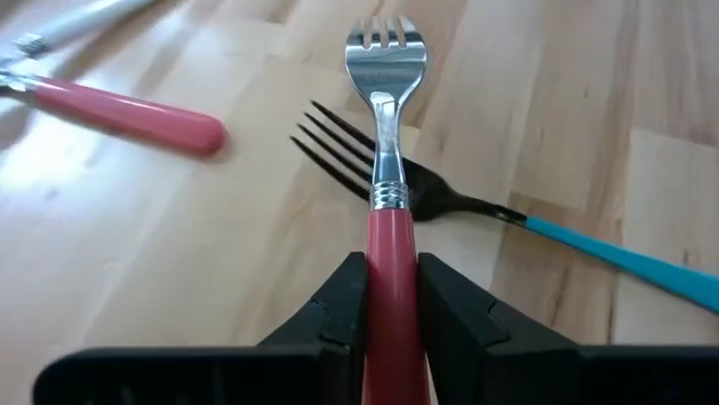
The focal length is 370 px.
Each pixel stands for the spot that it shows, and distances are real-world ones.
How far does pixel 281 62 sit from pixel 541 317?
166mm

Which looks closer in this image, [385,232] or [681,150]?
[385,232]

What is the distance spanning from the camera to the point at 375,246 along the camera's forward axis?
102 millimetres

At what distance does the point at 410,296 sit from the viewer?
0.10 metres

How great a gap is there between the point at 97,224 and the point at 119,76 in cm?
8.6

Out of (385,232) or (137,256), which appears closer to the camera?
(385,232)

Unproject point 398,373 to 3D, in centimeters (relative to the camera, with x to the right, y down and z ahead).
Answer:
(0.9, 4.0, 8.7)

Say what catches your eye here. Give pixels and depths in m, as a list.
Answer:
- teal-handled fork (616,255): 0.135 m
- red-handled fork (384,135): 0.118 m

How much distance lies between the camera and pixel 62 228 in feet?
0.51

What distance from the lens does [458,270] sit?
139mm

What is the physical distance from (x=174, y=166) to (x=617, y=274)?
187 mm

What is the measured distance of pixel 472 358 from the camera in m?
0.06

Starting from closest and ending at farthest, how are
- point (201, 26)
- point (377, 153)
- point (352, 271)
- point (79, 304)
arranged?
point (352, 271) → point (377, 153) → point (79, 304) → point (201, 26)

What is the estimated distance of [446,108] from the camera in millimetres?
173

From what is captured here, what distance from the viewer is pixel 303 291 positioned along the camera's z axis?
139mm

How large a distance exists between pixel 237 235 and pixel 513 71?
0.15 m

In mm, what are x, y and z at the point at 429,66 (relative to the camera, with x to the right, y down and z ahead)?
(35, -68, 185)

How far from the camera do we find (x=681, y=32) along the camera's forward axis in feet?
0.61
